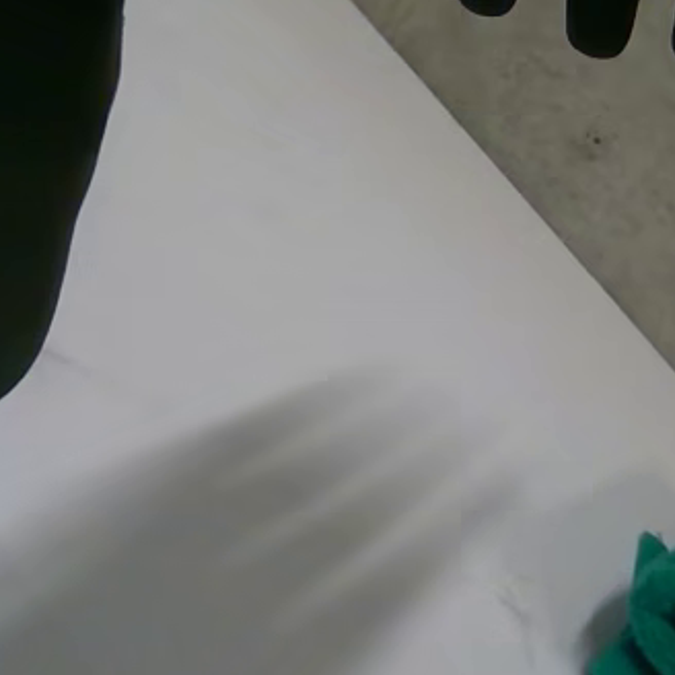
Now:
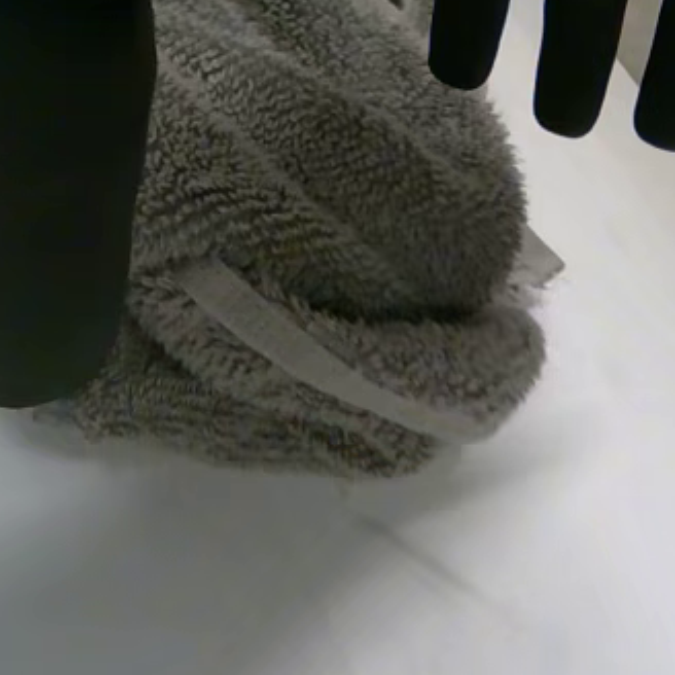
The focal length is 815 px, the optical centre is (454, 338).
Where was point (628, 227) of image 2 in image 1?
[301, 97]
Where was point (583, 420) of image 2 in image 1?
[216, 241]
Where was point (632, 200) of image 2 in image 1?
[311, 77]
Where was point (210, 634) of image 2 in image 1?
out of view
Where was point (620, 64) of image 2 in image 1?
out of view
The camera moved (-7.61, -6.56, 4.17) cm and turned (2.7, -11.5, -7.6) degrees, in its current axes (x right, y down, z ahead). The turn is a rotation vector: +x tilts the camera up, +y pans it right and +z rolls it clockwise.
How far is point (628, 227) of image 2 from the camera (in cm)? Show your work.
Same point in image 1: (301, 97)
Lens distortion: small
Without the rotation = (301, 97) rotated by (-2.7, 11.5, 7.6) degrees = (496, 134)
Parallax in x = 496 - 628 = -132 px
Pixels from centre = 496 - 454 = 42 px
Depth = (focal length * move right - pixels from centre * move ahead) / parallax = (815 * (-7.61) - 42 * 4.17) / (-132) = (-6202.15 - 175.14) / (-132) = -6377.29 / (-132) = 48.3 cm
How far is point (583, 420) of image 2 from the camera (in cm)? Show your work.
Same point in image 1: (216, 241)
Lens distortion: small
Without the rotation = (216, 241) rotated by (-2.7, 11.5, 7.6) degrees = (398, 264)
Parallax in x = 398 - 583 = -185 px
Pixels from centre = 398 - 454 = -56 px
Depth = (focal length * move right - pixels from centre * move ahead) / parallax = (815 * (-7.61) - (-56) * 4.17) / (-185) = (-6202.15 - (-233.52)) / (-185) = -5968.63 / (-185) = 32.3 cm
